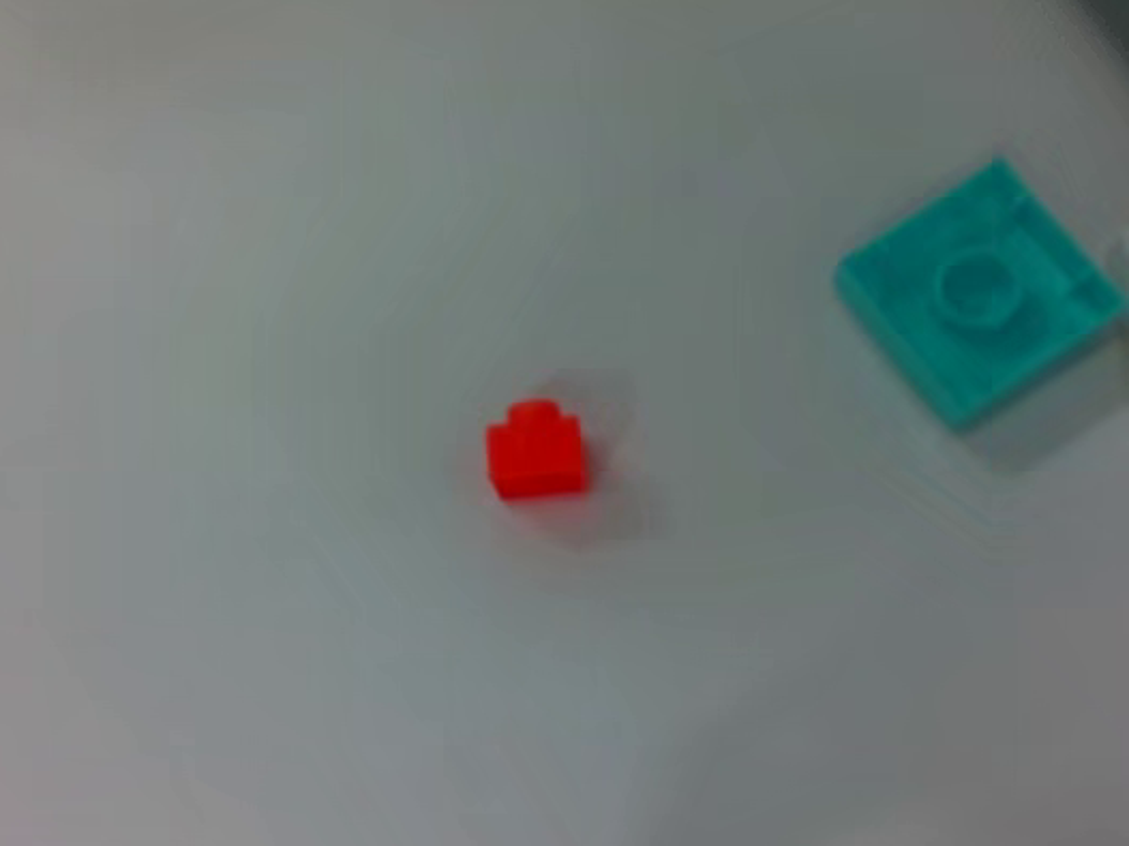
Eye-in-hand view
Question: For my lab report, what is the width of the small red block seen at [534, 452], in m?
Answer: 0.017

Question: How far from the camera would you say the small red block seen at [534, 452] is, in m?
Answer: 0.215

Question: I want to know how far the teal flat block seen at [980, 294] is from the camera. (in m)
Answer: 0.215

